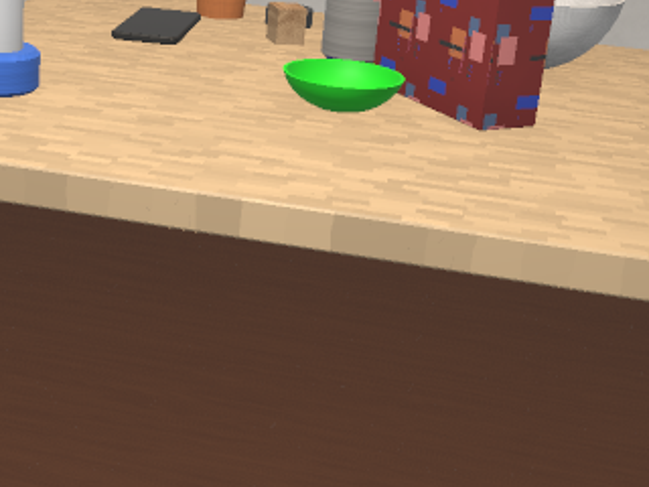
Is the bowl at (343, 78) nearer the camera than the block at (286, 23), or is it the reverse? bowl
So how far away from us is the surface at (128, 281) in this picture? (in inches) Just the number. 92.7
From the block at (286, 23), how far is the bowl at (343, 78)? (in inches) Just the number. 7.5
Measure how much further back the surface at (250, 317) is relative to the surface at (469, 100). (in inches) Just the number. 49.0
How far is the surface at (562, 33) from where the picture was taken? (in inches) Just the number. 46.9
